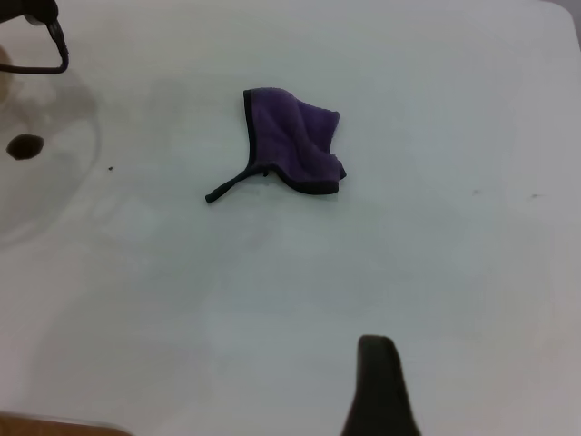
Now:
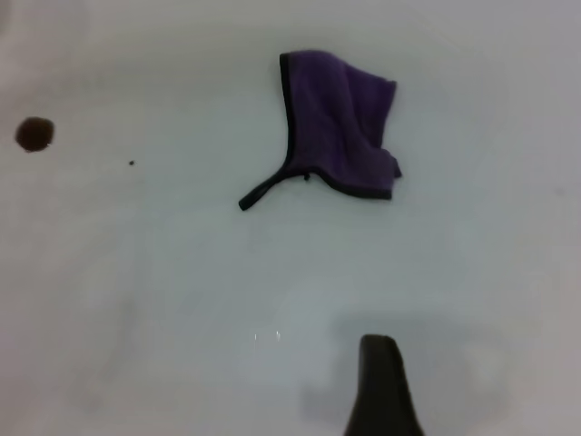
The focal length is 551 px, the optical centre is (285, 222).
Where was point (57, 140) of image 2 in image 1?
[44, 151]
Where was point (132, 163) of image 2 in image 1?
[110, 168]
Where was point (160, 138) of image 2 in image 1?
[137, 150]
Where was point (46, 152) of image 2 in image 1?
[34, 159]
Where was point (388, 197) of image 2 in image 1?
[336, 191]
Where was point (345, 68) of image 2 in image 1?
[297, 100]
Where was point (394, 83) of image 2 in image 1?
[337, 113]
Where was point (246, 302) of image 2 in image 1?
[209, 278]
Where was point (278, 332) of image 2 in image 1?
[238, 303]
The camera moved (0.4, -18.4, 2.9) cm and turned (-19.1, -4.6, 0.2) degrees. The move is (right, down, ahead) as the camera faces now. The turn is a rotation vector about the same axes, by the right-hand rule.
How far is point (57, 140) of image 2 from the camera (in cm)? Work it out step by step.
In image 1: (44, 151)
Lens distortion: small
With the camera's turn undone = (44, 151) rotated by (19.1, 4.6, -0.2) degrees = (73, -45)
Disparity in y = -45 - 140 = -185 px
Pixels from centre = -45 - 222 = -267 px
Depth = (focal length · move down - pixels from centre · move ahead) / disparity = (551 · (-18.4) - (-267) · 2.9) / (-185) = (-10138.4 - (-774.3)) / (-185) = -9364.1 / (-185) = 50.6 cm
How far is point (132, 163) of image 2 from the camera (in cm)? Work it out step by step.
In image 1: (110, 168)
Lens distortion: small
With the camera's turn undone = (110, 168) rotated by (19.1, 4.6, -0.2) degrees = (144, -27)
Disparity in y = -27 - 163 = -190 px
Pixels from centre = -27 - 222 = -249 px
Depth = (focal length · move down - pixels from centre · move ahead) / disparity = (551 · (-18.4) - (-249) · 2.9) / (-190) = (-10138.4 - (-722.1)) / (-190) = -9416.3 / (-190) = 49.6 cm
